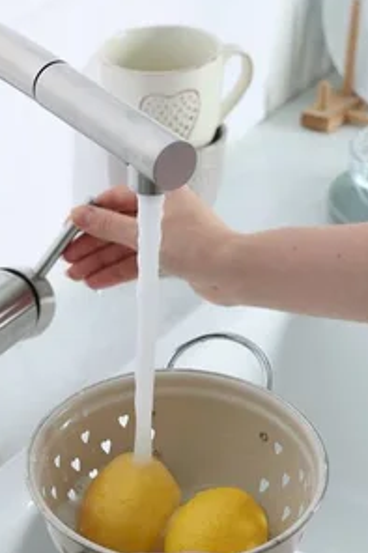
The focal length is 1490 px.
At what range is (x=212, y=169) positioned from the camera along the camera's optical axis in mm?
1211

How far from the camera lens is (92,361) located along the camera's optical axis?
112 centimetres

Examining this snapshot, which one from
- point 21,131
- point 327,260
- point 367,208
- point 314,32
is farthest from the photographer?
point 314,32

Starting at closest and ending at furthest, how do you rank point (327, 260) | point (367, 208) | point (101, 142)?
point (101, 142) < point (327, 260) < point (367, 208)

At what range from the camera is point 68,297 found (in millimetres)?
1221

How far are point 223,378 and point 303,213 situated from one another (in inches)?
22.2

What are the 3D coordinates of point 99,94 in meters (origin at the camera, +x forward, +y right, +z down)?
(0.76, -0.04, -0.09)

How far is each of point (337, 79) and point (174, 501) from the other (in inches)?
37.7

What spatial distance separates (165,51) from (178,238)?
0.28 m

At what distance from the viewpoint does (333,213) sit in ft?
4.45

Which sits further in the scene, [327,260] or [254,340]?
[254,340]

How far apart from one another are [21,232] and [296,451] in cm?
44

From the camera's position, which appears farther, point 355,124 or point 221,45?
point 355,124

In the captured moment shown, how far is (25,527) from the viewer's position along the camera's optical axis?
0.94 metres

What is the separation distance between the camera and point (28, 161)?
3.78ft

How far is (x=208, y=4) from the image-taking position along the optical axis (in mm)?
1368

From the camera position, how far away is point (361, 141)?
142cm

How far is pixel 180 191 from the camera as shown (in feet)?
3.28

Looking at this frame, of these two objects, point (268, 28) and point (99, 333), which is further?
point (268, 28)

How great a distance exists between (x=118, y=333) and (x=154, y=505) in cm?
38

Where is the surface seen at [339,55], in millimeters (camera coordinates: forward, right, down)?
(1584, 164, -235)

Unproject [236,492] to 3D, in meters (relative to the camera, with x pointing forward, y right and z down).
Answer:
(0.79, 0.03, 0.11)
